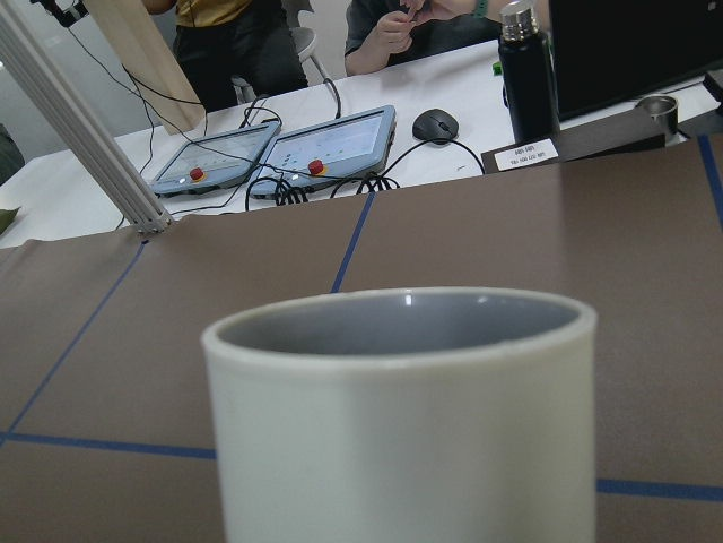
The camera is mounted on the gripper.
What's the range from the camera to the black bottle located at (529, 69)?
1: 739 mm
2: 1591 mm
1: 739 mm
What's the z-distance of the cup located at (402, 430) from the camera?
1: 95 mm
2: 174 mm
1: 95 mm
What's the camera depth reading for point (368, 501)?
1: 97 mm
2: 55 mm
1: 97 mm
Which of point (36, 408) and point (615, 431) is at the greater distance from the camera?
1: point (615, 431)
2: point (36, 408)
2: point (36, 408)
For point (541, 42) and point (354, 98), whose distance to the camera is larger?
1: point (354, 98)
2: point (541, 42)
1: point (354, 98)
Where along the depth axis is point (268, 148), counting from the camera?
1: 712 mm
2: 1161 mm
2: 1161 mm
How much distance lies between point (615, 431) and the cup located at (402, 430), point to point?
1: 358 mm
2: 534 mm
1: 358 mm
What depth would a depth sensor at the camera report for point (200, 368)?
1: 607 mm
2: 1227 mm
1: 607 mm
